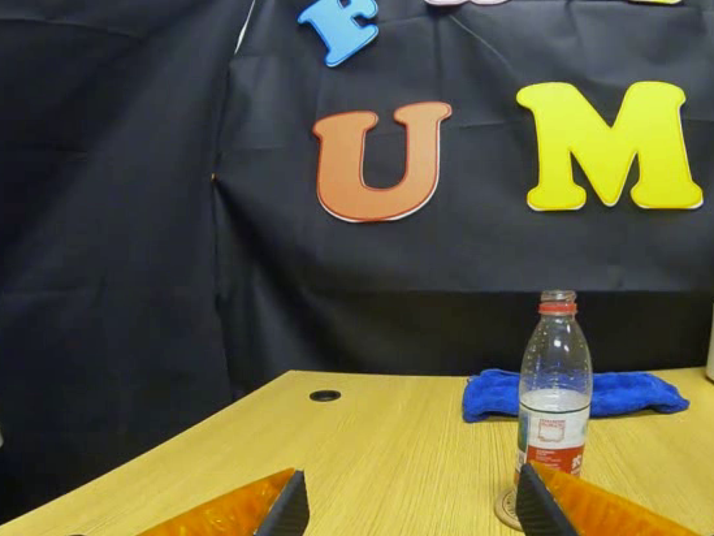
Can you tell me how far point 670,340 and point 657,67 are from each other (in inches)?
26.03

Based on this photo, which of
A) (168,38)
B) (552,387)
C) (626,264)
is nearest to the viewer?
(552,387)

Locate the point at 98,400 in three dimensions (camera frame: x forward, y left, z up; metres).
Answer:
(0.646, 0.506, -0.263)

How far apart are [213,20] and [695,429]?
142.9 centimetres

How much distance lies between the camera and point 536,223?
69.9 centimetres

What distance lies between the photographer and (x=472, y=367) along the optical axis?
0.74m

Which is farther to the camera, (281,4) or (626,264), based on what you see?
(281,4)

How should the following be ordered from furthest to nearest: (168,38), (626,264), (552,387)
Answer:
(168,38) → (626,264) → (552,387)

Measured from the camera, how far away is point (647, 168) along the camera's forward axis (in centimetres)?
63.0

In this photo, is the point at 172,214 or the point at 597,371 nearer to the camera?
the point at 597,371

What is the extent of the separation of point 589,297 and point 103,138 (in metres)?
1.02

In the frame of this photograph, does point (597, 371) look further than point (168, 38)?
No

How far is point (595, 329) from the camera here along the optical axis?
0.65 metres

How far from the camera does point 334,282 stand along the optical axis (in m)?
0.81

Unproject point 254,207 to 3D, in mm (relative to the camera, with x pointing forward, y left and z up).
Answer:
(880, 225, 151)

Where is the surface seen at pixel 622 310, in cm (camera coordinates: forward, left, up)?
(63.8, -47.7, -7.8)

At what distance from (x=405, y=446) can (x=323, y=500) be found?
14.4 centimetres

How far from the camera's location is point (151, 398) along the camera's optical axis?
732 mm

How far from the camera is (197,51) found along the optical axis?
884mm

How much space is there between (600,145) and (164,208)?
2.899ft

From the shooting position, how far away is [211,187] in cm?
91.3

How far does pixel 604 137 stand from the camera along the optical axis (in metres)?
0.66

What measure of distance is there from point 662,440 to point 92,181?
1035mm
